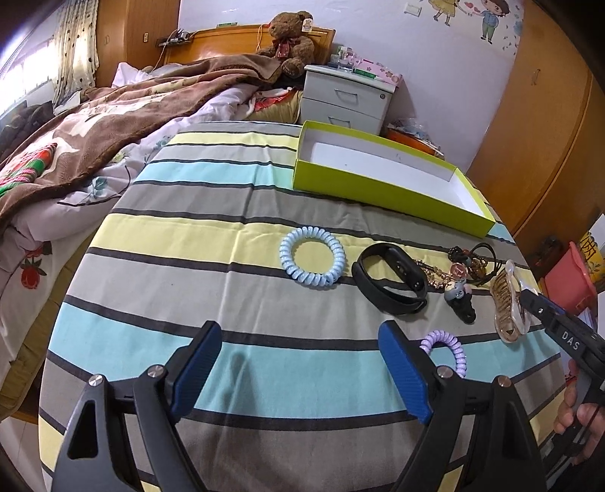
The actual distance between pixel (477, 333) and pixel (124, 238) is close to 33.2 centimeters.
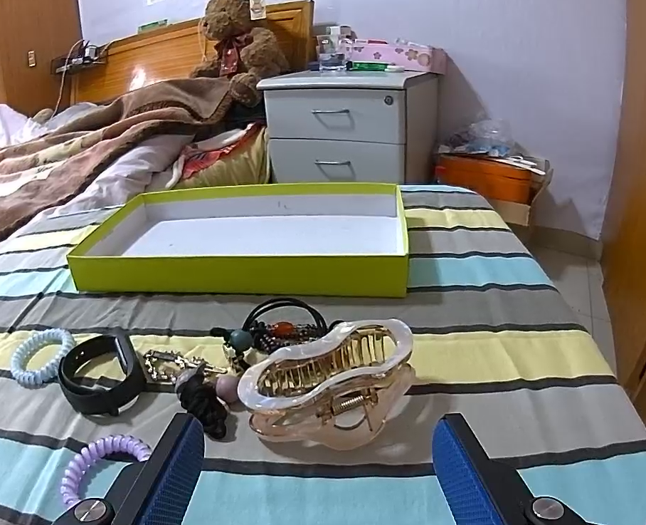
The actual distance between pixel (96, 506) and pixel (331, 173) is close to 114.2 centimeters.
